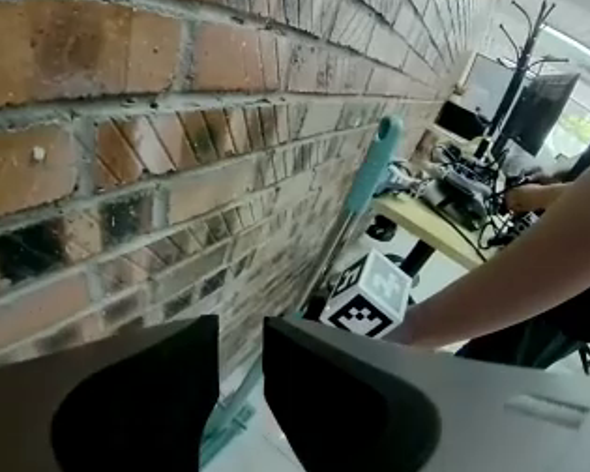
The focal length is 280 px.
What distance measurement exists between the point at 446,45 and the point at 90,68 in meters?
1.232

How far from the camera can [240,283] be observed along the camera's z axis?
501 millimetres

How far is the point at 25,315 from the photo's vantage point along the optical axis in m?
0.152

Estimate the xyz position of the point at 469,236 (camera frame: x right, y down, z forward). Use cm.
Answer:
(55.3, 1.7, 86.8)

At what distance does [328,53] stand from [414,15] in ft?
1.075

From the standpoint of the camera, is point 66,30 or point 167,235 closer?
point 66,30

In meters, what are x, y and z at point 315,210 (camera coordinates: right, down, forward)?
(0.045, -0.054, 0.613)

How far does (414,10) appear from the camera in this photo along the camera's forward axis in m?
0.418

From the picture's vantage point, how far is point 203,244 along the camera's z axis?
0.303 metres

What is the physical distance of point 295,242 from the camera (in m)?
0.628

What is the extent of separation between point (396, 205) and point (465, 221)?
28.2 centimetres

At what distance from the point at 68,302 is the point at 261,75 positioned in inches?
9.77

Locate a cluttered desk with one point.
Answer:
(454, 235)

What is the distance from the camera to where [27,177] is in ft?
0.335

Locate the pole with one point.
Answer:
(369, 191)

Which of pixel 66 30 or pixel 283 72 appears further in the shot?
pixel 283 72

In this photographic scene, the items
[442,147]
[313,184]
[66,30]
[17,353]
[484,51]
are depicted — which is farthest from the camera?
[484,51]

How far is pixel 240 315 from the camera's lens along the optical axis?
2.136ft

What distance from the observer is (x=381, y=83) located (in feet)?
1.590
